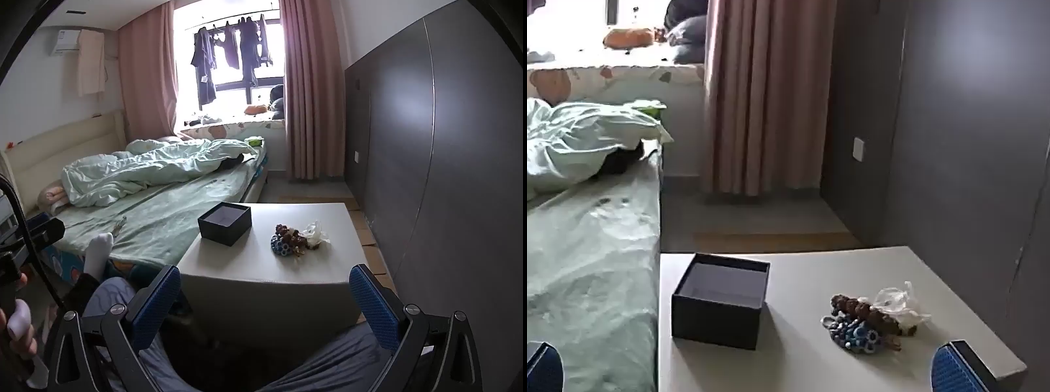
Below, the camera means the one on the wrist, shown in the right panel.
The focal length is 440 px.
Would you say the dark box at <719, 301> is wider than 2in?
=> Yes.
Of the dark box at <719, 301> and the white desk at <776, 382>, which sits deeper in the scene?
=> dark box
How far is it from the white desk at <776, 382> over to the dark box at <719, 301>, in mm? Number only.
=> 120
